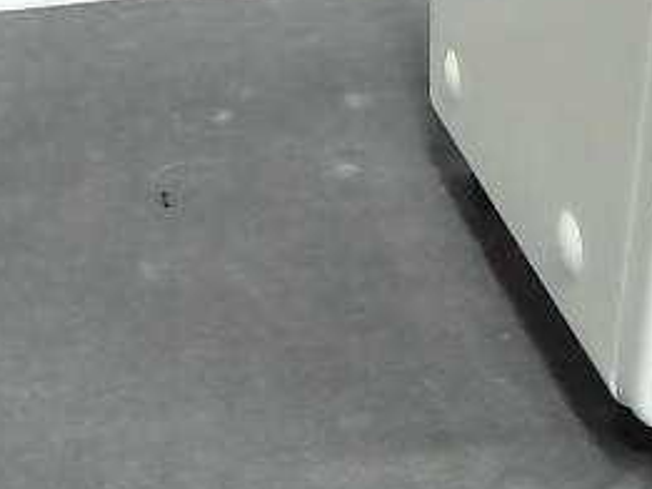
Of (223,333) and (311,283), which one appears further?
(311,283)

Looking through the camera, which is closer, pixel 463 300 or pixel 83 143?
pixel 463 300

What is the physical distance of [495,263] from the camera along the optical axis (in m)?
0.403

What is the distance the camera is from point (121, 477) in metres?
0.311

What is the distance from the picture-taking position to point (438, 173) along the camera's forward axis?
467 millimetres

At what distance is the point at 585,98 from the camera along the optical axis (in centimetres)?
28.1

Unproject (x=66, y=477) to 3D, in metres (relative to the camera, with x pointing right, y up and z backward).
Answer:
(-0.073, -0.066, -0.312)

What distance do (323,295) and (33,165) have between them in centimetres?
17.5

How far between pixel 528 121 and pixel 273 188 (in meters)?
0.156

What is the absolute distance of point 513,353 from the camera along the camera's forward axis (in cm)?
35.5

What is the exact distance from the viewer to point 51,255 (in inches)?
16.73

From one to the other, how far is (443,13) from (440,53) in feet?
0.056

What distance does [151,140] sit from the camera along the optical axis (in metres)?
0.511

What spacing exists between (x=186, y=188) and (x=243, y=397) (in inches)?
5.85

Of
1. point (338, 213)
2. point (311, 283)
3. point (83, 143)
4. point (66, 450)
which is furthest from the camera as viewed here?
point (83, 143)

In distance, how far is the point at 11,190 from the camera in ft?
1.558

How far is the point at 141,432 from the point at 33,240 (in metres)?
0.135

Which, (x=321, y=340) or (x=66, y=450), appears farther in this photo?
(x=321, y=340)

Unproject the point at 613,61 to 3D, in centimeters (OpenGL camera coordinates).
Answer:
(6.3, 4.0, -26.2)

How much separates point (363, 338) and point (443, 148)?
0.146m

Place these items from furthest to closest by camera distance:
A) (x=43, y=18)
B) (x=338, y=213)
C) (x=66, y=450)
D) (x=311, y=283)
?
(x=43, y=18) → (x=338, y=213) → (x=311, y=283) → (x=66, y=450)

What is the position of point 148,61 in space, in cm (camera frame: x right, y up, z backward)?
(-9.4, 9.7, -60.3)

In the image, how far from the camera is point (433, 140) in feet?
1.620
